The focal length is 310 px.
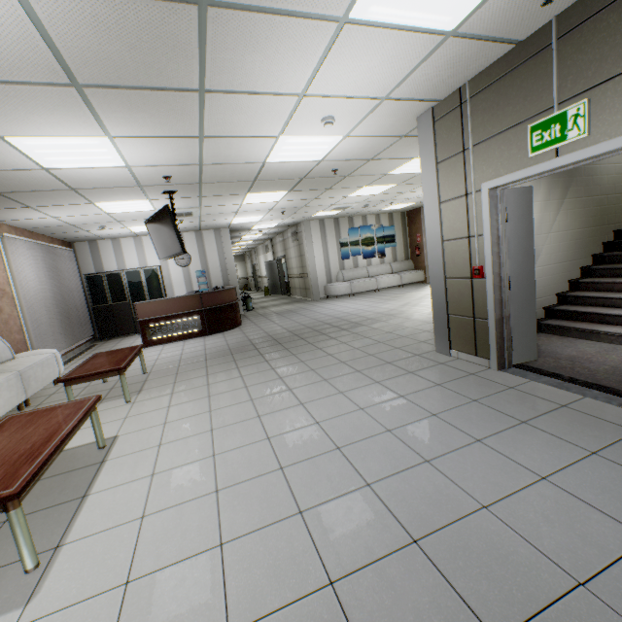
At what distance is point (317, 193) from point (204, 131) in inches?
179

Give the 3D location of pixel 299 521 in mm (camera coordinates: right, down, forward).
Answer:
(-70, 1311, 1938)

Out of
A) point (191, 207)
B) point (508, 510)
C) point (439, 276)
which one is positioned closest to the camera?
point (508, 510)

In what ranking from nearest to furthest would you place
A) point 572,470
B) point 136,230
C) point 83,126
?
point 572,470
point 83,126
point 136,230

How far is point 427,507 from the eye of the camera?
1.91m

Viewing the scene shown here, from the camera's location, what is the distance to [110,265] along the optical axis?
34.5 ft

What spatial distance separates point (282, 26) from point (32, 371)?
5.87 meters

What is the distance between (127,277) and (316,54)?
9.79 m

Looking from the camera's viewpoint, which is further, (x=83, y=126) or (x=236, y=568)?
(x=83, y=126)

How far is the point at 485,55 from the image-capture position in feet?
9.83

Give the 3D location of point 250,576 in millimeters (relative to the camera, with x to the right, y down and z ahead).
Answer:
(-318, 1393, 1630)

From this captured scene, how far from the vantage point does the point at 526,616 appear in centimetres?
129

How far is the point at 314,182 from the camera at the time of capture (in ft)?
22.3

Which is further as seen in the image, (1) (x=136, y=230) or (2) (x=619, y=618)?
(1) (x=136, y=230)

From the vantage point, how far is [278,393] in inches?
156

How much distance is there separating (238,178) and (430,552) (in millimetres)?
5887

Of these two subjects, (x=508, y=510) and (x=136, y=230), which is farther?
(x=136, y=230)

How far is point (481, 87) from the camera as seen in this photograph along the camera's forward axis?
329cm

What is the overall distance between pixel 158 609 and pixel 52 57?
358 centimetres

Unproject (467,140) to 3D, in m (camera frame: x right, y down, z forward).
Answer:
(1.79, -1.95, 3.55)

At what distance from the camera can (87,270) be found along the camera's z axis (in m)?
10.3

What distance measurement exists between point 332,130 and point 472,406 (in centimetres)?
380

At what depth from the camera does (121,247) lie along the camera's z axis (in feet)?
34.7
